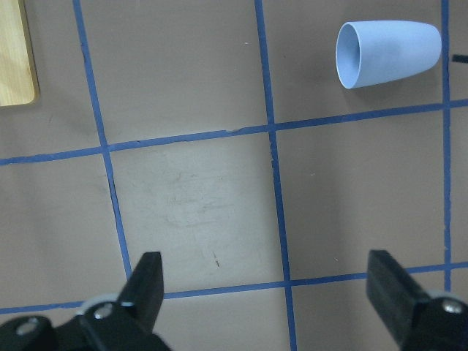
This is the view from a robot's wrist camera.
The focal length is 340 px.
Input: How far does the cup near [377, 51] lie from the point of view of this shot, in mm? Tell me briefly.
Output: The cup near [377, 51] lies at roughly 387 mm from the camera.
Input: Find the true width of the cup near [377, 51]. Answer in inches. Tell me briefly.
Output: The cup near [377, 51] is roughly 2.7 in across.
